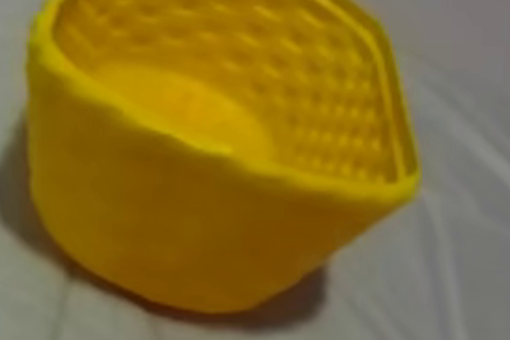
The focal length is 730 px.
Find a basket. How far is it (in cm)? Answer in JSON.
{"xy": [212, 185], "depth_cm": 27.1}
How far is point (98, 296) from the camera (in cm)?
33.6
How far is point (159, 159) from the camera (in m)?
0.267
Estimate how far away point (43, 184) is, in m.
0.313
